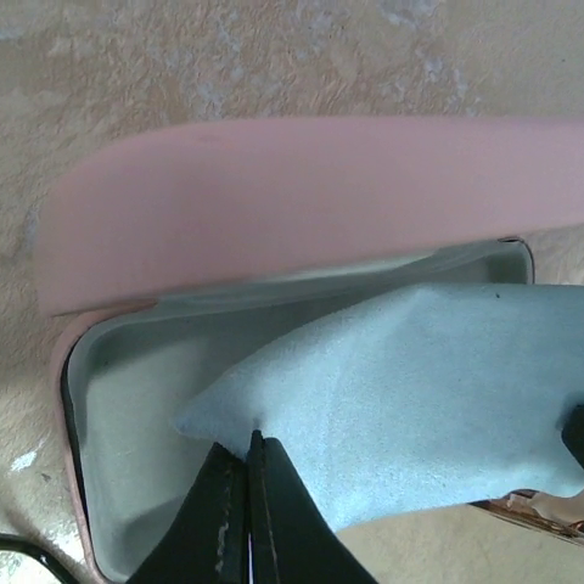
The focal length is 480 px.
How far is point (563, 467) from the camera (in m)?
0.132
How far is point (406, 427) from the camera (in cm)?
13.2
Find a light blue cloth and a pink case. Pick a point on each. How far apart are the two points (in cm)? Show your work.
Light blue cloth: at (427, 396), depth ≈ 13.2 cm
Pink case: at (301, 213), depth ≈ 4.0 cm
Difference across the image ≈ 5.9 cm
Depth difference = 13.2 − 4.0 = 9.2 cm
Distance = √(difference across the image² + depth difference²) = √(5.9² + 9.2²) = 10.9 cm
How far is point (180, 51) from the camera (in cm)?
11.6
